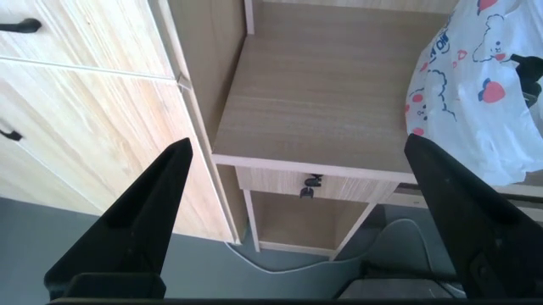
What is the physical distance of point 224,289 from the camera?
1.006m

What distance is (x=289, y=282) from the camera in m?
1.016

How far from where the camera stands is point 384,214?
1153 mm

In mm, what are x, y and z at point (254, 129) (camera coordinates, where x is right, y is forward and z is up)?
(-31, 482, 51)

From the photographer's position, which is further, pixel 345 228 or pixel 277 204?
pixel 277 204

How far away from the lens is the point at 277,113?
50.3cm

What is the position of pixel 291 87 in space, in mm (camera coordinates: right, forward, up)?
(37, 540, 137)

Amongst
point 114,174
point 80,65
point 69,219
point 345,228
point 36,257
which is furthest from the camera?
point 69,219

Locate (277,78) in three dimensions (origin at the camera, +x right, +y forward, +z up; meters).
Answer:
(0.011, 0.555, 0.159)

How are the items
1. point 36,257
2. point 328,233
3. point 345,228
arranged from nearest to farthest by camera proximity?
point 345,228
point 328,233
point 36,257

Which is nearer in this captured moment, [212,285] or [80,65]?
[80,65]

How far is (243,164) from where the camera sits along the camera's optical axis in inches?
18.32

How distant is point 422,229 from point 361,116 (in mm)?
835

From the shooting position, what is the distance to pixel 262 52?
600 mm

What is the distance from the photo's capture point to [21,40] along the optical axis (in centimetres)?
37.6

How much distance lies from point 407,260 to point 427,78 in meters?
0.833

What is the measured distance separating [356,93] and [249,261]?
770 mm

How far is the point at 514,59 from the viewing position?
1.281 feet

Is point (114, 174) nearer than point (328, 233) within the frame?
Yes

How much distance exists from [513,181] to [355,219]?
0.387 m

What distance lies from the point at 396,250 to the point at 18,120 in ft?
3.888

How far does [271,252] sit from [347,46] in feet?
2.540

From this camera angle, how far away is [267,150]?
0.458 meters
